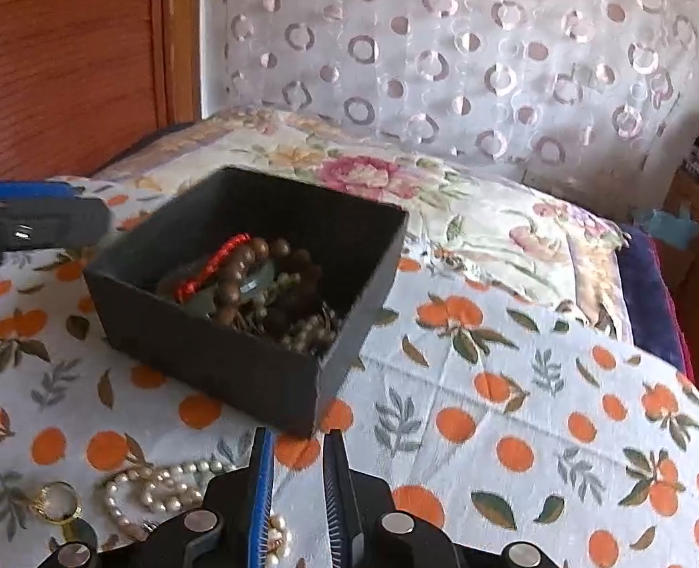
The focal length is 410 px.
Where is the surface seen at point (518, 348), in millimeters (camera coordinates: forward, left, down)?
(239, -106, 37)

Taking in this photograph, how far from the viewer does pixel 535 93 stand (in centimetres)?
159.4

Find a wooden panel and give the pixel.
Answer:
[47, 24]

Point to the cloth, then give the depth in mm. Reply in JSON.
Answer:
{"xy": [502, 425], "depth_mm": 193}

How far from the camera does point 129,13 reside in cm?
85.2

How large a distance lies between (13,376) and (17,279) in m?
0.102

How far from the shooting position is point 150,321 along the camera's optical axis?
0.164 meters

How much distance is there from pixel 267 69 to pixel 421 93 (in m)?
0.783

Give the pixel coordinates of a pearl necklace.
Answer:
[160,492]

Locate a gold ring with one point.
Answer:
(60, 502)

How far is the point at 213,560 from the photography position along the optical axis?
0.061m

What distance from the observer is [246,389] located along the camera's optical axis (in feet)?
0.538

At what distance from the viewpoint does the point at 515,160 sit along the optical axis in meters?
1.813

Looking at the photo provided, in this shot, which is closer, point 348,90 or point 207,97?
point 348,90

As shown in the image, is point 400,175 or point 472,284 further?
point 400,175

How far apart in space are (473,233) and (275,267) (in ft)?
2.487

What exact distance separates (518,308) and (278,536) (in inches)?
8.30

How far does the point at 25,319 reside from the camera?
0.668 ft

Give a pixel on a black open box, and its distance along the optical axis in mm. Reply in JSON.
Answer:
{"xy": [234, 358], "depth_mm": 154}

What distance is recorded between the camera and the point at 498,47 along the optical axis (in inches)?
60.34

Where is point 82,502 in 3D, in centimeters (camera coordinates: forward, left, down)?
(12.9, 11.2, 9.0)

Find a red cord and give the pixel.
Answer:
(211,265)

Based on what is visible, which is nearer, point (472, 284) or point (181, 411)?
point (181, 411)
